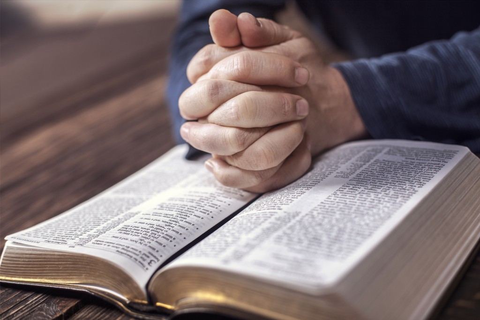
the left page seen at (x=142, y=216) camera distance - 41.9 cm
the right page seen at (x=328, y=214) distance from lens - 37.0 cm
